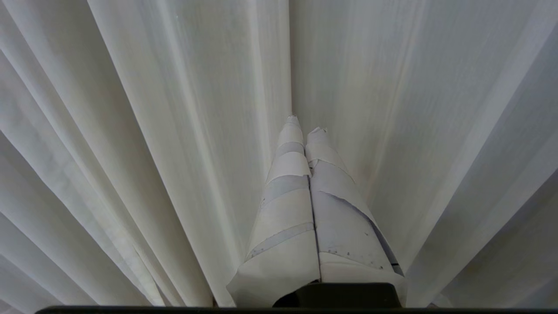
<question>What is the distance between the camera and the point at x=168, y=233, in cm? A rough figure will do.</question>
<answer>63 centimeters.</answer>
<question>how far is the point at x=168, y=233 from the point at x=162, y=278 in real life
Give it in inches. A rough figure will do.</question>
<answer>7 inches.</answer>
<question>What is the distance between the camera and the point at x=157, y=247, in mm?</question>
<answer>638 millimeters.</answer>
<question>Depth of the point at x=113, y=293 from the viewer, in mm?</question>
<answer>751 millimeters.</answer>
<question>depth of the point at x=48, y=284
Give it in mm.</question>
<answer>667 millimeters.</answer>
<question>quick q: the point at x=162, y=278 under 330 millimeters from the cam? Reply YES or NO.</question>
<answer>NO.</answer>
